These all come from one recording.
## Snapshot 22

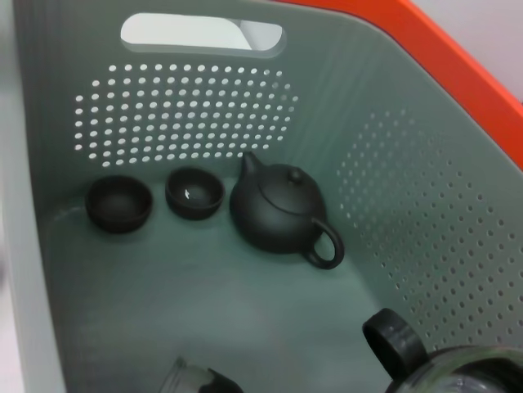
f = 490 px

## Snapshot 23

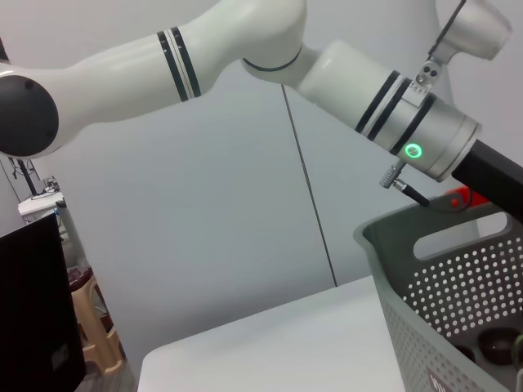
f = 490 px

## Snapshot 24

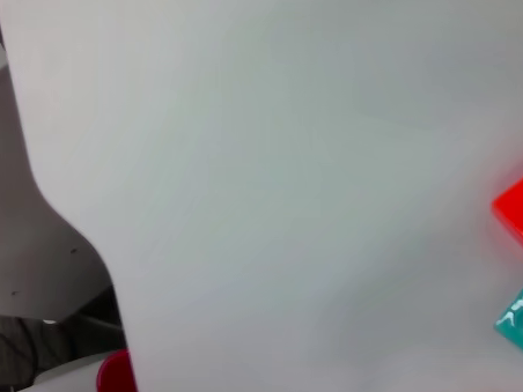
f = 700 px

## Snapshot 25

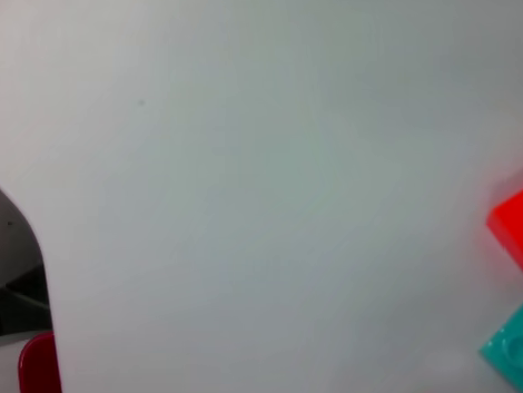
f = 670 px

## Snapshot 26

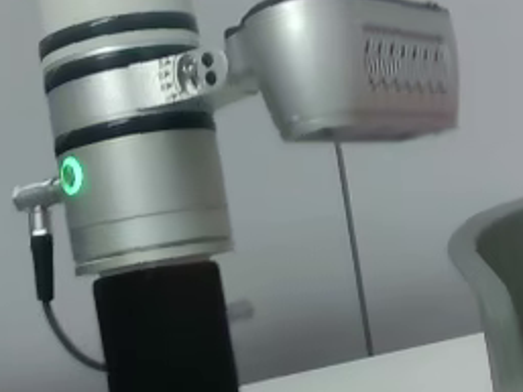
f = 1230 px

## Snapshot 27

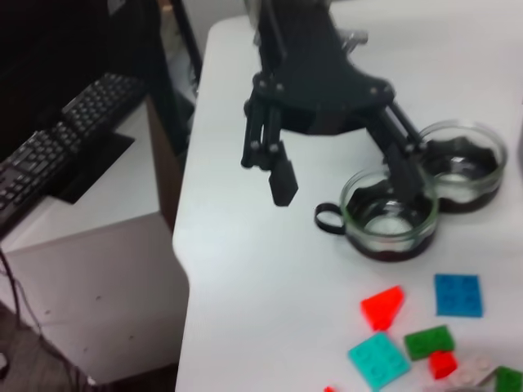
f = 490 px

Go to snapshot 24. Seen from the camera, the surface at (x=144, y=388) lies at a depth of 255 mm.
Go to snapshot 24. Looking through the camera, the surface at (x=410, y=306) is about 232 mm away.
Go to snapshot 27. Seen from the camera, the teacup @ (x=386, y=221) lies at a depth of 426 mm.
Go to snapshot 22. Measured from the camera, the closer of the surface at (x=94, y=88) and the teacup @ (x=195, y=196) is the surface at (x=94, y=88).
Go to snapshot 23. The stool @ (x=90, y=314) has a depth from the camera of 2261 mm.
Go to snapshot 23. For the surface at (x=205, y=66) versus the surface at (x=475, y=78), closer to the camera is the surface at (x=205, y=66).
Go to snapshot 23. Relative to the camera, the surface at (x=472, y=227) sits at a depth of 875 mm.
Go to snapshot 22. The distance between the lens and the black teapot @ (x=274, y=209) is 384 mm.
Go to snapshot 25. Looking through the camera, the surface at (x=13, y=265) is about 929 mm away.
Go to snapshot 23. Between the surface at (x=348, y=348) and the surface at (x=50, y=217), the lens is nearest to the surface at (x=348, y=348).
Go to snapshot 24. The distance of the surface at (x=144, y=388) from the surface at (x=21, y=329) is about 975 mm.
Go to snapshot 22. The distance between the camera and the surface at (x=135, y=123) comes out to 352 mm.
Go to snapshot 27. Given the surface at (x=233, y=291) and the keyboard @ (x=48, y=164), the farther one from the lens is the keyboard @ (x=48, y=164).
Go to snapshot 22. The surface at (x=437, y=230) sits 342 mm from the camera.
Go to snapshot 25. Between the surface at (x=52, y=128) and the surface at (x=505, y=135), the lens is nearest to the surface at (x=505, y=135).
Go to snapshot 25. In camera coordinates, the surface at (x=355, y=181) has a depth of 211 mm.
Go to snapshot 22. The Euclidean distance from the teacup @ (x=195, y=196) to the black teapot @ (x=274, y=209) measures 67 mm.
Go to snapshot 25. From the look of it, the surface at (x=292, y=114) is 220 mm from the camera.
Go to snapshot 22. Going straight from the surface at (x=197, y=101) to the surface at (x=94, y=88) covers 73 mm.
